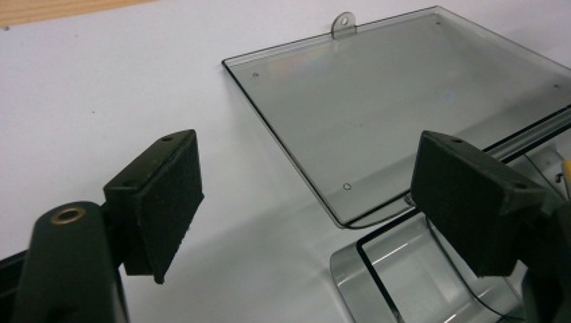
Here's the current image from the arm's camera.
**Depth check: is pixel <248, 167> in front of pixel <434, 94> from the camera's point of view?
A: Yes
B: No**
A

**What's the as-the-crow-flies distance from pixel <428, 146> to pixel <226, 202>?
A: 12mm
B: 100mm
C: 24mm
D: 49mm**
B

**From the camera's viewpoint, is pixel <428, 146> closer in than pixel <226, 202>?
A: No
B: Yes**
B

